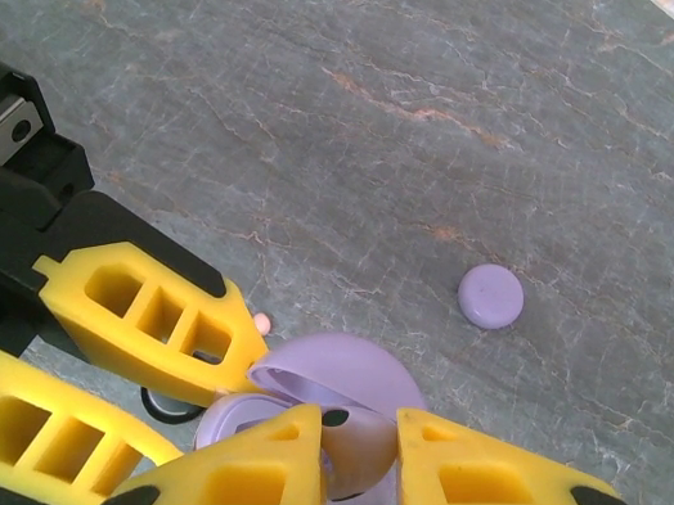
Comparing how far the spot at [176, 280] and the lavender disc at [493, 294] are from the camera, the nearer is the spot at [176, 280].
The lavender earbud at [359, 450] is at a depth of 8.7cm.
In terms of distance to the camera, between the spot at [125, 27] and the spot at [659, 359] the larger belongs to the spot at [125, 27].
The real-world distance between the spot at [659, 359] and the lavender disc at [493, 294] is approximately 14.4cm.
The actual distance between the lavender earbud at [359, 450] and the spot at [567, 275] is close to 36.0cm.
